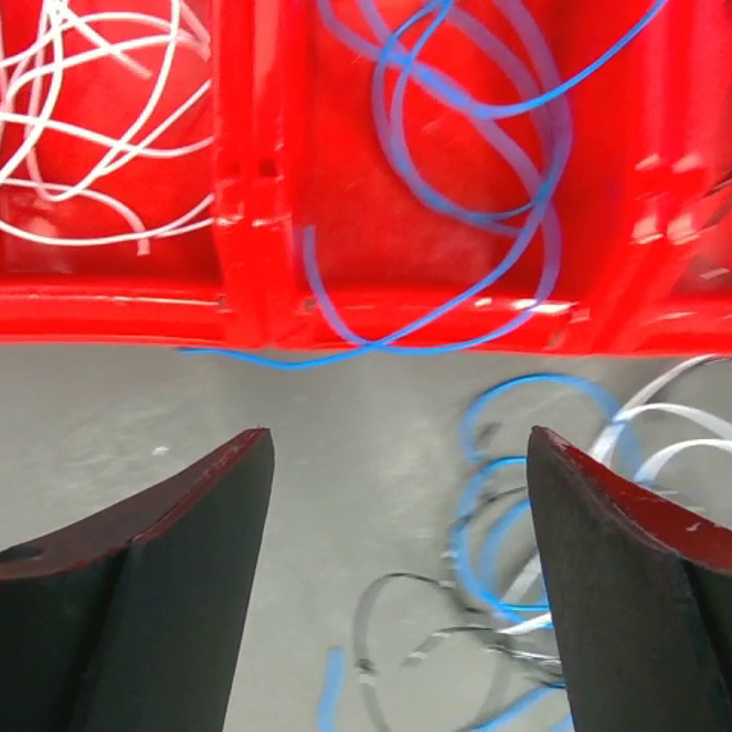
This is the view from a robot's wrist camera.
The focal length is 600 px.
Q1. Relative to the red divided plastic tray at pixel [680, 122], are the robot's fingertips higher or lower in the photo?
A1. lower

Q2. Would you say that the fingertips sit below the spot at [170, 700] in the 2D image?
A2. no

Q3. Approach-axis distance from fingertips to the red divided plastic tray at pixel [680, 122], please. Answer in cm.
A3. 8.2

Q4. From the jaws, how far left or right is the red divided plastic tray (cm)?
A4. right: 8.1

